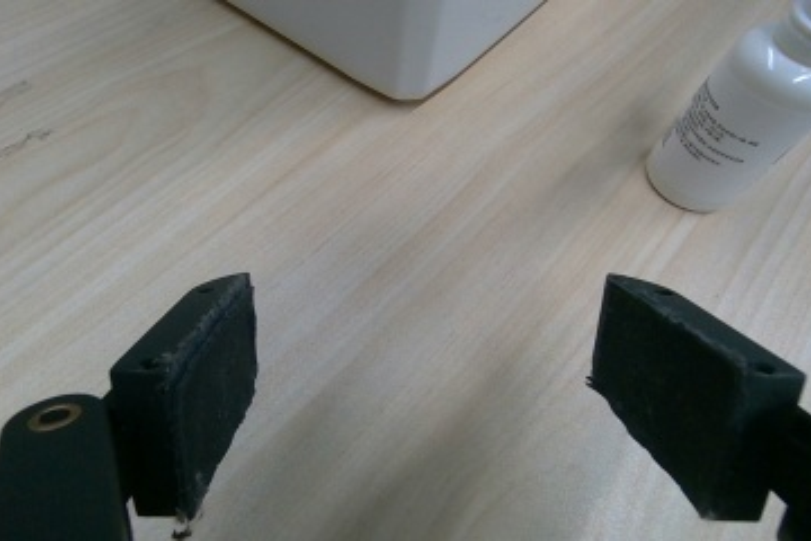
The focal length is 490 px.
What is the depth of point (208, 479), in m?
0.07
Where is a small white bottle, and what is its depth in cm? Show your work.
Pixel: (751, 125)
Edges: (723, 58), (799, 141)
Size in the image = sqrt((799 - 723)^2 + (141 - 58)^2) = 113 px
Physical size ≈ 3.1 cm
Depth = focal length * physical size / size in the image = 490 * 3.1 / 113 = 13.4 cm
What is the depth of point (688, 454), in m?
0.07
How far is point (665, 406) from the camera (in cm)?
7.6
